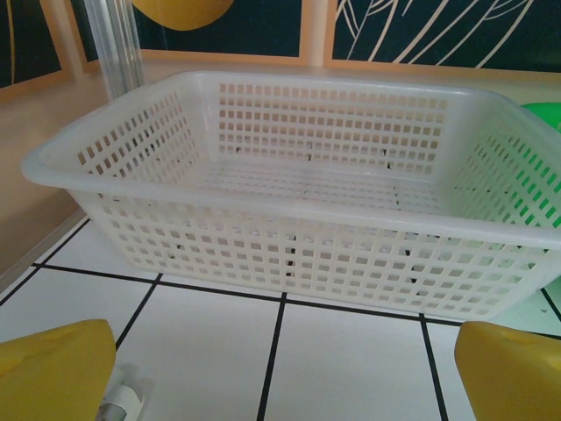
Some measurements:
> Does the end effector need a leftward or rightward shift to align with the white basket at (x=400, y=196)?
right
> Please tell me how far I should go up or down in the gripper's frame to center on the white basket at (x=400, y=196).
down 0.074 m
